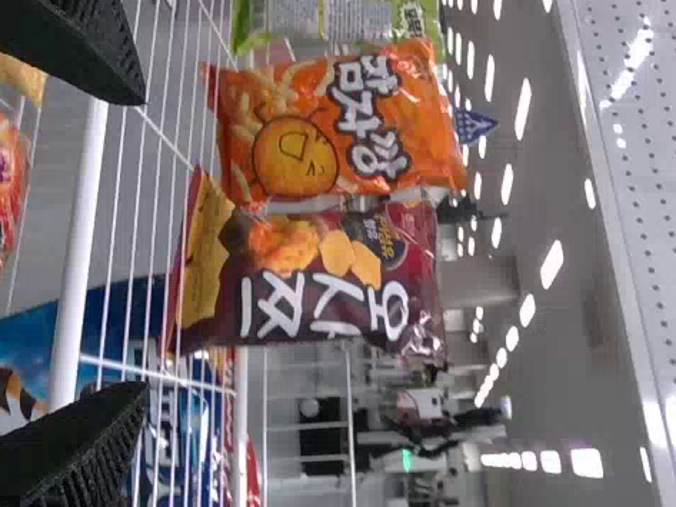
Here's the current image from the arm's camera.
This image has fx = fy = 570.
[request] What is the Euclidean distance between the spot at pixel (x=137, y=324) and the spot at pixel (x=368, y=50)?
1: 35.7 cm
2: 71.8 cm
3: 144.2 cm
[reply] 1
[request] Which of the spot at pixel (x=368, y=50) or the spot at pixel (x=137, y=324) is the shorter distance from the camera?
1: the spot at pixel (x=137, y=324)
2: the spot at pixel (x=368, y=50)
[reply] 1
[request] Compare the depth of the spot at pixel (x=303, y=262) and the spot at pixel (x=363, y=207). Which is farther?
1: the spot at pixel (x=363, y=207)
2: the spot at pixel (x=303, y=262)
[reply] 1
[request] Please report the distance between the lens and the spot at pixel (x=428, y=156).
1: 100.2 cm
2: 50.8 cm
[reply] 2
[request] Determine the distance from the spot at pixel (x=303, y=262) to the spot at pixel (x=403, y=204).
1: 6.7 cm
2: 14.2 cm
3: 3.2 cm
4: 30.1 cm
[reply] 2
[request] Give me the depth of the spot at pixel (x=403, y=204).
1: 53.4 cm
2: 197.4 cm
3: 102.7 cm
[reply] 1
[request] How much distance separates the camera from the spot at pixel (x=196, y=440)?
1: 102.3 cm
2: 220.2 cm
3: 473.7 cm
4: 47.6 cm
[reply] 4
